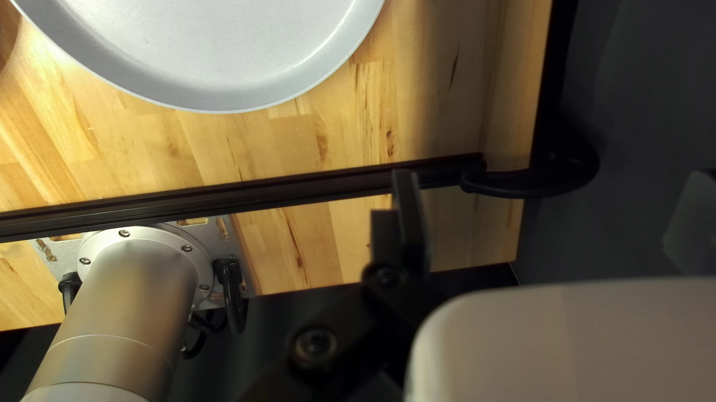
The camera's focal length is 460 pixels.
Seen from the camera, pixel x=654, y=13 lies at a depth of 0.348 meters.
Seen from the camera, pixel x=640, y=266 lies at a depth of 0.411 meters.
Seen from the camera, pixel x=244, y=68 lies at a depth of 0.345 meters.
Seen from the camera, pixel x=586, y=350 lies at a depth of 0.067 meters.
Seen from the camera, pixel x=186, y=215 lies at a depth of 0.410 meters.
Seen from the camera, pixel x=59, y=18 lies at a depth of 0.303 meters.
